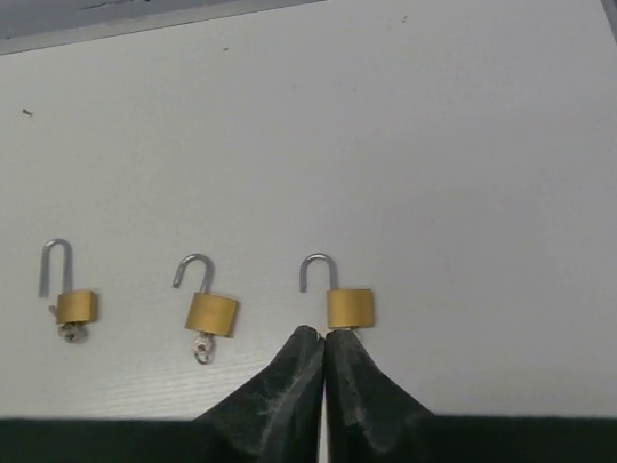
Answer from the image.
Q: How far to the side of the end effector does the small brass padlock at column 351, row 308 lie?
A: 18 mm to the right
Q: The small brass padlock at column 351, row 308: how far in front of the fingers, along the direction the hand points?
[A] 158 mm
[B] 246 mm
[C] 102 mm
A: A
